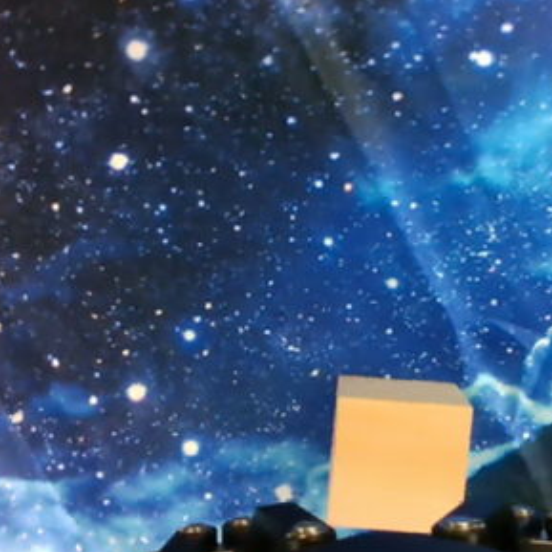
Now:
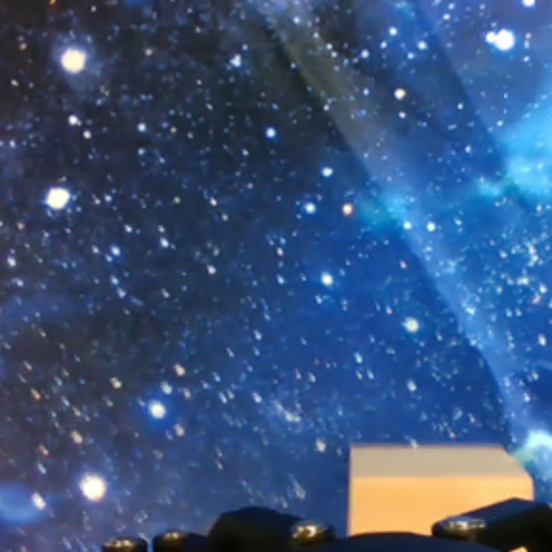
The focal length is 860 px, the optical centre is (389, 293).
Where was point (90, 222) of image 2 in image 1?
[144, 182]
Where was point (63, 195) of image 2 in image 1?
[123, 159]
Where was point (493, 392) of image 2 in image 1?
[452, 339]
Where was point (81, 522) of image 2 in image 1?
[125, 417]
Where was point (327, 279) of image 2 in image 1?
[328, 242]
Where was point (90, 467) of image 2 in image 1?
[135, 375]
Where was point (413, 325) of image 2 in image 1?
[393, 283]
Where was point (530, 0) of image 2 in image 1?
[507, 28]
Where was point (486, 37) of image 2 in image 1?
[469, 55]
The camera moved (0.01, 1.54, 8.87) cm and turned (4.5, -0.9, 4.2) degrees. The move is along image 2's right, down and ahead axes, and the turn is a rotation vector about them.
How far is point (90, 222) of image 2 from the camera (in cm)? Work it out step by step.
Match in image 1: (144, 182)
Lens distortion: small
Without the rotation = (144, 182) rotated by (-4.5, 0.9, -4.2) degrees = (155, 268)
Parallax in x = 155 - 90 = 65 px
Pixels from centre = 155 - 389 = -234 px
Depth = (focal length · move right - pixels from centre · move ahead) / parallax = (860 · 0.01 - (-234) · 8.87) / 65 = (8.6 - (-2075.58)) / 65 = 2084.18 / 65 = 32.1 cm
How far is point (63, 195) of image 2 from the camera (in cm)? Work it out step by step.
Match in image 1: (123, 159)
Lens distortion: small
Without the rotation = (123, 159) rotated by (-4.5, 0.9, -4.2) degrees = (133, 247)
Parallax in x = 133 - 63 = 70 px
Pixels from centre = 133 - 389 = -256 px
Depth = (focal length · move right - pixels from centre · move ahead) / parallax = (860 · 0.01 - (-256) · 8.87) / 70 = (8.6 - (-2270.72)) / 70 = 2279.32 / 70 = 32.6 cm
